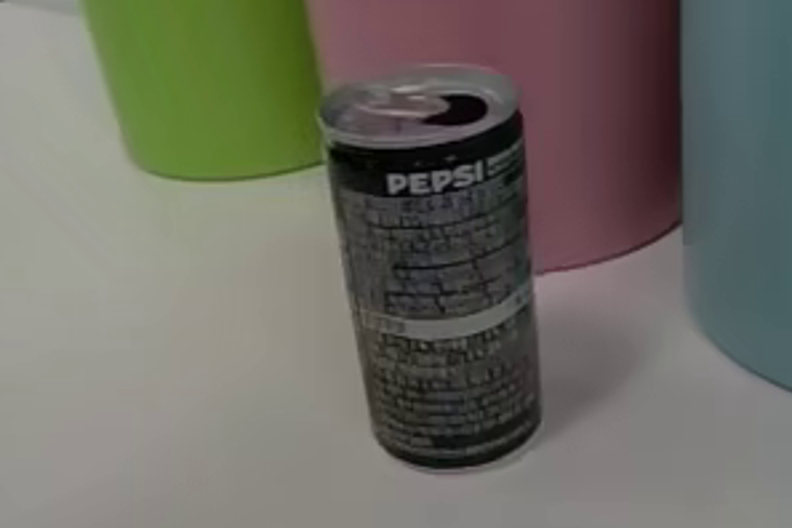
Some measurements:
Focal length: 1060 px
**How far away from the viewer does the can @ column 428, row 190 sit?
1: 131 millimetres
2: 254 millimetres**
2

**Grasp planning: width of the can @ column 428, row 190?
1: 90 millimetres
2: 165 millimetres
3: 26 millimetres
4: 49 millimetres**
4

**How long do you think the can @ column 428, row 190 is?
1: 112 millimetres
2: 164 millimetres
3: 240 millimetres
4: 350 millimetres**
1

